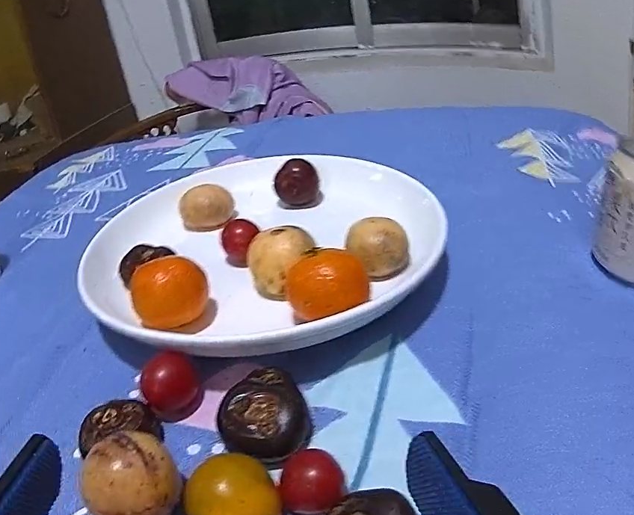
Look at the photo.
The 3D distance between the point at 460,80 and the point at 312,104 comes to 55.5 centimetres.
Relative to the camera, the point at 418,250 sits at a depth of 30.1 centimetres.
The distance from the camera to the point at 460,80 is 129.0 centimetres.
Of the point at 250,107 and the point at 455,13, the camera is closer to the point at 250,107.
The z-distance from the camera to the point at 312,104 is 102.8 centimetres.
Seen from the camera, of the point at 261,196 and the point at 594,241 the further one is the point at 261,196.
